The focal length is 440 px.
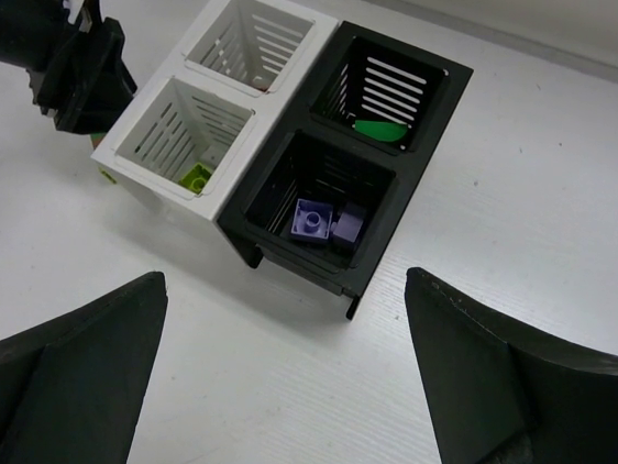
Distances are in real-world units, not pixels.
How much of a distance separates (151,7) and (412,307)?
53.2 centimetres

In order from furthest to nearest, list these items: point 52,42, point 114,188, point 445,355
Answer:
point 114,188
point 52,42
point 445,355

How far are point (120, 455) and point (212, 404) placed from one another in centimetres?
28.1

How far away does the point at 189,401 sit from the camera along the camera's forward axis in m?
0.376

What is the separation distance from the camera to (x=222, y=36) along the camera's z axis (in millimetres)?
361

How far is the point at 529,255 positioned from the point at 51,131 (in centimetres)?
51.0

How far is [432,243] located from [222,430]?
249 mm

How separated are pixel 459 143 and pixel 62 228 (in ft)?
1.348

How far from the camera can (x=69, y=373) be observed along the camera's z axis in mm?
87

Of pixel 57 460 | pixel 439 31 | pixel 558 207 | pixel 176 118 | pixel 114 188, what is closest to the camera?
pixel 57 460

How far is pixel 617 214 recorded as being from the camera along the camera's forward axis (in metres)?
0.410

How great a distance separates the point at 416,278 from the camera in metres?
0.138

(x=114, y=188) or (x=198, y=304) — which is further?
(x=114, y=188)

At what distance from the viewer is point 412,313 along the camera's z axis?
14.0 centimetres

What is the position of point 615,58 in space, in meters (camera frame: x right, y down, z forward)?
(0.333, -0.189, 0.471)

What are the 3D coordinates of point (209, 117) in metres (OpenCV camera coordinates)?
(-0.084, -0.097, 0.361)

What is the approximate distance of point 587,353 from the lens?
0.078 meters

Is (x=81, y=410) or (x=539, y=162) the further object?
(x=539, y=162)

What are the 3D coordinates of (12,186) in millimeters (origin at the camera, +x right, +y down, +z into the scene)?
(-314, -48, 449)

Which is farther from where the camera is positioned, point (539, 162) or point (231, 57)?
point (539, 162)

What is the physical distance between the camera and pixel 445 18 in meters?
0.496

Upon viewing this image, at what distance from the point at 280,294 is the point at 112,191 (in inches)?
8.10

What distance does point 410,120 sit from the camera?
386 millimetres
